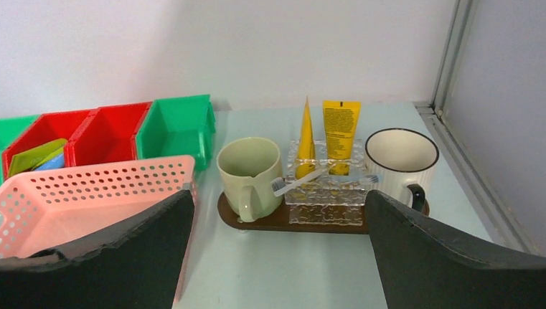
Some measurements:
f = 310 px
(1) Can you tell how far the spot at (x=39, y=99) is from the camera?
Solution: Looking through the camera, the spot at (x=39, y=99) is about 79.6 centimetres away.
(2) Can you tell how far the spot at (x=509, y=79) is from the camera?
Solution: Looking through the camera, the spot at (x=509, y=79) is about 48.0 centimetres away.
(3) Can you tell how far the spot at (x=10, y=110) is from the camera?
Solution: Looking through the camera, the spot at (x=10, y=110) is about 82.2 centimetres away.
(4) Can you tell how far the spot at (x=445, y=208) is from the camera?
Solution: Looking through the camera, the spot at (x=445, y=208) is about 45.4 centimetres away.
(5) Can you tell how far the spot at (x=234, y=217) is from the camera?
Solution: Looking through the camera, the spot at (x=234, y=217) is about 44.6 centimetres away.
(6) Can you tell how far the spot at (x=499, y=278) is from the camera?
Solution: Looking through the camera, the spot at (x=499, y=278) is about 5.8 centimetres away.
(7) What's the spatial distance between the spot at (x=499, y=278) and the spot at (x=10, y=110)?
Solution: The distance from the spot at (x=499, y=278) to the spot at (x=10, y=110) is 107.1 centimetres.
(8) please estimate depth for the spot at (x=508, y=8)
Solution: In this image, the depth of the spot at (x=508, y=8) is roughly 47.9 centimetres.
